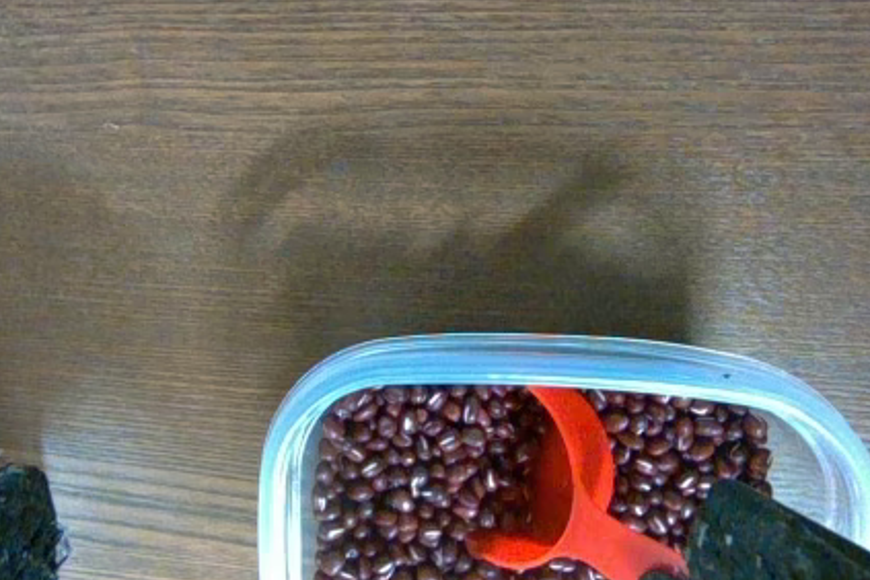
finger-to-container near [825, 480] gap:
13.9 cm
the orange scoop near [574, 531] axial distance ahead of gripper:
6.5 cm
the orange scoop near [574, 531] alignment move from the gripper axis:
Right 5.3 cm; down 7.2 cm
